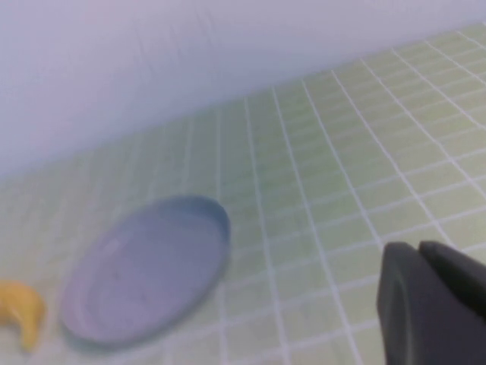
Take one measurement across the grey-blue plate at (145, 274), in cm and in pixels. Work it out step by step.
True size ~ 20.2 cm
Edge pixels: (67, 335), (224, 210)
Size in the image = sqrt((224 - 67)**2 + (335 - 210)**2) = 201 px
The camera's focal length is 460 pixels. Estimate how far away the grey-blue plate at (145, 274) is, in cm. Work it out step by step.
Distance = focal length * true size / size in the image = 460 * 20.2 / 201 = 46.2 cm
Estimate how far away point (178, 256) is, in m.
0.495
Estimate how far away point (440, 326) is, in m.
0.077
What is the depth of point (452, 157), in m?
0.484
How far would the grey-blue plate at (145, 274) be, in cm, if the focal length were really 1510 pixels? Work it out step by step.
Distance = focal length * true size / size in the image = 1510 * 20.2 / 201 = 151.8 cm
